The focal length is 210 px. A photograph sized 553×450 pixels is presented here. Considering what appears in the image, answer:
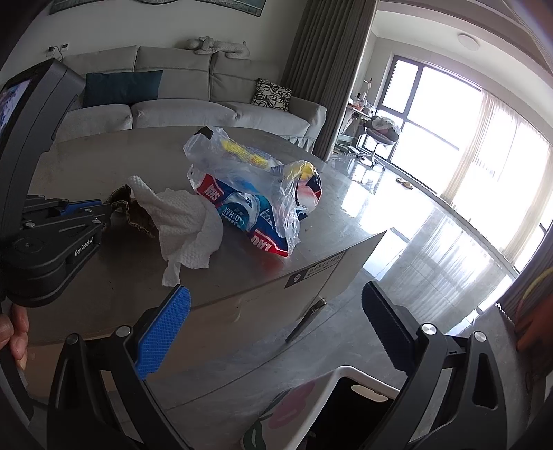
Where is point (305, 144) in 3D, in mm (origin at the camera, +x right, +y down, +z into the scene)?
(291, -818, 1980)

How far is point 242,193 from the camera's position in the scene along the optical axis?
284 mm

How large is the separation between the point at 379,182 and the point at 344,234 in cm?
239.7

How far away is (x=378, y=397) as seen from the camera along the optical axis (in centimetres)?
25.6

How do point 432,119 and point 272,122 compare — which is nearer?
point 272,122

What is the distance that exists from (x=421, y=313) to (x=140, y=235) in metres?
1.125

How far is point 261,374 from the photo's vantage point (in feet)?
1.575

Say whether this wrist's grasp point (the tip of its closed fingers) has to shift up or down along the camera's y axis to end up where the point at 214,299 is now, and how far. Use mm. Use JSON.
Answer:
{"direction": "down", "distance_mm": 34}

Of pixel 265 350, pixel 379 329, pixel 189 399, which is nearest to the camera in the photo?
pixel 379 329

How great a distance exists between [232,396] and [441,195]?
12.619 feet

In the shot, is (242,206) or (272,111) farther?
(272,111)

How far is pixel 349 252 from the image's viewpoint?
1.156 feet

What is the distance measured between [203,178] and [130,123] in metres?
1.106

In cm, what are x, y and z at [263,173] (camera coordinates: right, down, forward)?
(-1.3, -5.4, 21.0)

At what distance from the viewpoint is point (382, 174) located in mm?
2799

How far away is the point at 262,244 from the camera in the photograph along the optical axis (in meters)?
0.249

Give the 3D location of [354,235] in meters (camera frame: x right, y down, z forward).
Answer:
(0.136, 0.015, 0.354)

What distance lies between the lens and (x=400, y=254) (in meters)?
1.174

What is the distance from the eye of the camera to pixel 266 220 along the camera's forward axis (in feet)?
0.833

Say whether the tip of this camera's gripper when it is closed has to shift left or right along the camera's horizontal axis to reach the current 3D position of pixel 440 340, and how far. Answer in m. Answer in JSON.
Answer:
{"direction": "right", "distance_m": 0.063}

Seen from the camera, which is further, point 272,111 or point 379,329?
point 272,111

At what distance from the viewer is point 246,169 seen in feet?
0.735

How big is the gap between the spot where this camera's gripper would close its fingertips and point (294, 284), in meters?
0.167

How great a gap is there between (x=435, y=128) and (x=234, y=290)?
4024 mm

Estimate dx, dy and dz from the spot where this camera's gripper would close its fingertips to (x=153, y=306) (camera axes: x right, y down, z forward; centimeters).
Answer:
(-11.5, 3.6, 3.4)

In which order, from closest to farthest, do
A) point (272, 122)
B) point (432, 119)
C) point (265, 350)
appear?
1. point (265, 350)
2. point (272, 122)
3. point (432, 119)

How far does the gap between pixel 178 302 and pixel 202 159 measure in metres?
0.226
